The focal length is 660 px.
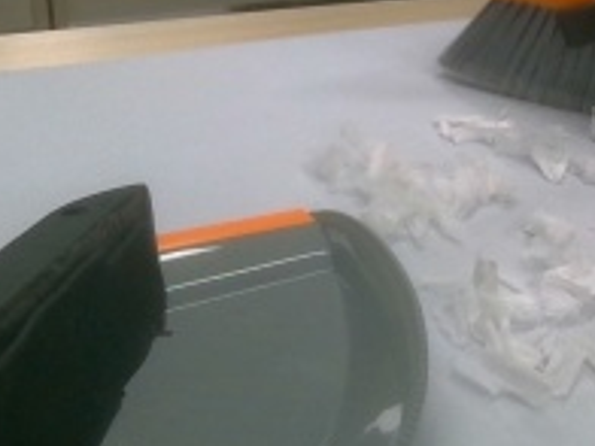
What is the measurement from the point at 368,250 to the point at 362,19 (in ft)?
1.190

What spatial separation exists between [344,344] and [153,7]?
1453 millimetres

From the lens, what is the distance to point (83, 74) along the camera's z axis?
1.235 ft

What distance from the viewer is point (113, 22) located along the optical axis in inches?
59.21

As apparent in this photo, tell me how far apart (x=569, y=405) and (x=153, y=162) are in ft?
0.671

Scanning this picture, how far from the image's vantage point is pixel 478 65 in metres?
0.427

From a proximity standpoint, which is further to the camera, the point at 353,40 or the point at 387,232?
the point at 353,40

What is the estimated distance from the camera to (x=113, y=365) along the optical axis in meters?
0.083

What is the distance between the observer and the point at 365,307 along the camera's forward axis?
0.244 meters

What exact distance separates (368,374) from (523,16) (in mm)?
394

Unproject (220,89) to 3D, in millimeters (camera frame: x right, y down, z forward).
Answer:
(-42, -75, 376)

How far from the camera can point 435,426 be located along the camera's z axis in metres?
0.207

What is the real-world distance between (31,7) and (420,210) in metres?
1.323

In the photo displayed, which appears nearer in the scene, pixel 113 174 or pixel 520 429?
pixel 520 429

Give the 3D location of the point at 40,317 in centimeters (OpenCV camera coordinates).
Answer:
(-2.4, 0.9, 6.9)

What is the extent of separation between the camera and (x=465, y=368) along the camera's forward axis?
225 millimetres

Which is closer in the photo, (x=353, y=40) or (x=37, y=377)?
(x=37, y=377)

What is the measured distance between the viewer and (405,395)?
0.690 ft

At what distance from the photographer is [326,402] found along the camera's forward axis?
0.696 feet

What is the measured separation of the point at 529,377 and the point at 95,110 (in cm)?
24.4

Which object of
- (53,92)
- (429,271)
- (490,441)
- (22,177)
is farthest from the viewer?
(53,92)

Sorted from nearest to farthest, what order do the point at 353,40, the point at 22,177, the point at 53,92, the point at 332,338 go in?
1. the point at 332,338
2. the point at 22,177
3. the point at 53,92
4. the point at 353,40

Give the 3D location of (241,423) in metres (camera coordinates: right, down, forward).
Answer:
(-0.015, 0.058, 0.204)
